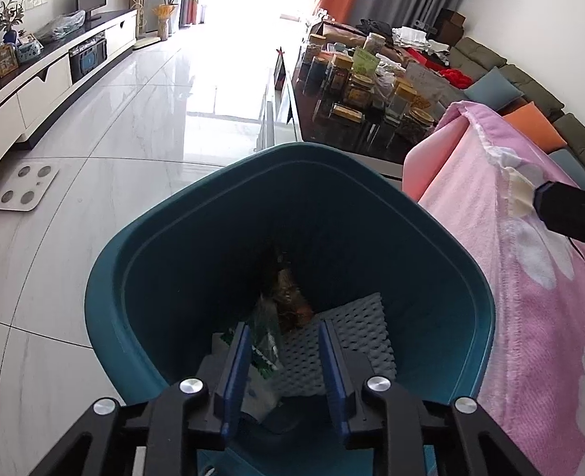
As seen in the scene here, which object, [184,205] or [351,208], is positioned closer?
[184,205]

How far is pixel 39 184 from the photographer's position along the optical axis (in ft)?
2.86

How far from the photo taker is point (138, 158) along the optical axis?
110.1 cm

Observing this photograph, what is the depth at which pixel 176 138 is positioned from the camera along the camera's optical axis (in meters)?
1.25

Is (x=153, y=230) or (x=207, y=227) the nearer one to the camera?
(x=153, y=230)

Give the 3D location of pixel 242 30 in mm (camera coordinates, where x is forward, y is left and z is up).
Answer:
(2773, 559, 2440)

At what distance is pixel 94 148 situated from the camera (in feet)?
3.54

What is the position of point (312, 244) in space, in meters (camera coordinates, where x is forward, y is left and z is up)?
(0.235, -0.016, -0.005)

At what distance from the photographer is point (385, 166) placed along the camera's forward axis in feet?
2.50

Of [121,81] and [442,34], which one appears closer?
[121,81]

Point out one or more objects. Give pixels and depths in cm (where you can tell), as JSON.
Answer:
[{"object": "trash", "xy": [268, 357]}, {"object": "glossy white tiled floor", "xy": [128, 128], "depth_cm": 122.3}, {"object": "teal bin", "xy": [437, 252], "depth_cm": 18.0}]

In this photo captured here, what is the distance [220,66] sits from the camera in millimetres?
1908

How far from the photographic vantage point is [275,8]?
9.708 feet

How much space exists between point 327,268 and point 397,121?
0.84m

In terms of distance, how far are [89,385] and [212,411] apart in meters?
0.77

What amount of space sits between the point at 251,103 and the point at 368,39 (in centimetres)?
81.0

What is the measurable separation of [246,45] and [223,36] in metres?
0.38

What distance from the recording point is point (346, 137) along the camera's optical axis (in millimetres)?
799
